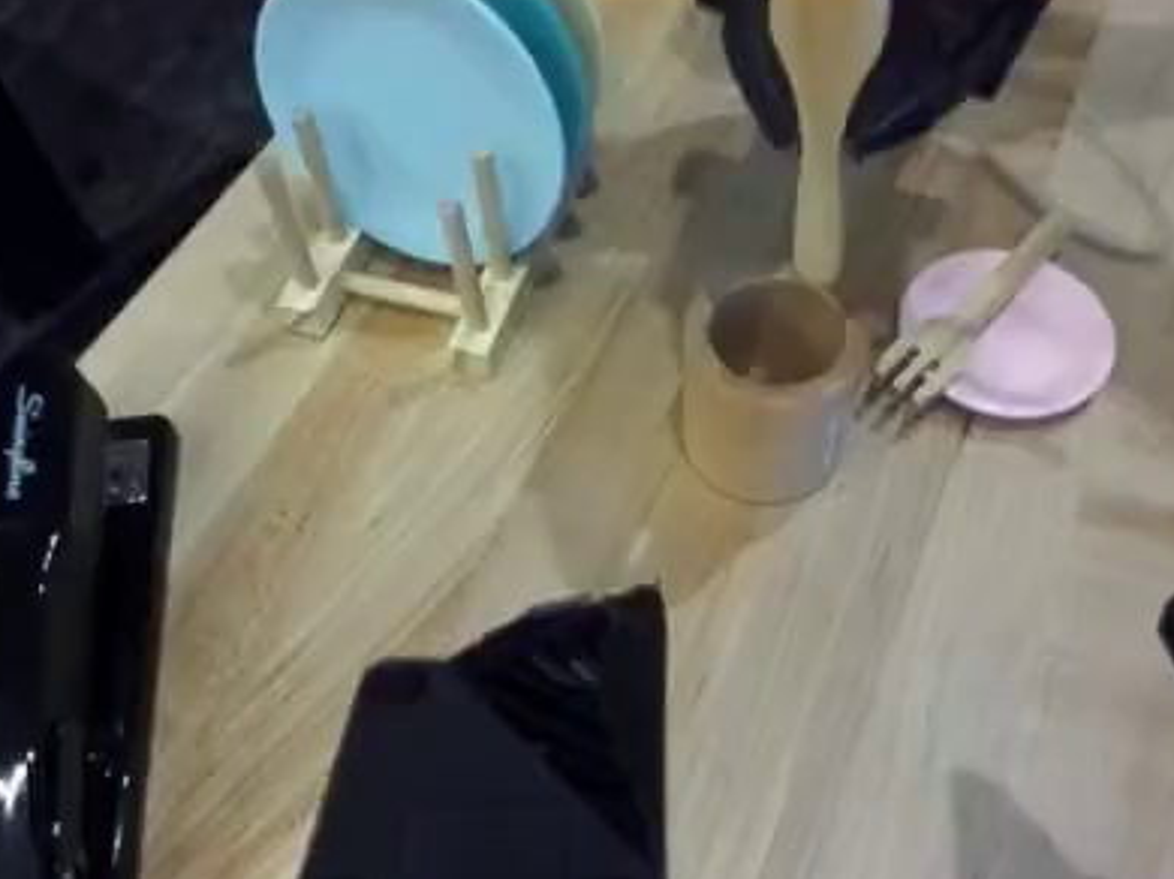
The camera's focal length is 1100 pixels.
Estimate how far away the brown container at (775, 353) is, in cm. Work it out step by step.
True span ≈ 5.4 cm
Opposite edges: (684, 370), (851, 407)
Span in the image = sqrt((851 - 684)^2 + (407 - 370)^2) = 171 px
Distance from the camera = focal length * true span / span in the image = 1100 * 5.4 / 171 = 34.7 cm
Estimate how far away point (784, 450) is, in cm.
35.3
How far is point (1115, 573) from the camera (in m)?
0.37
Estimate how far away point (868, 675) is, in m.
0.35
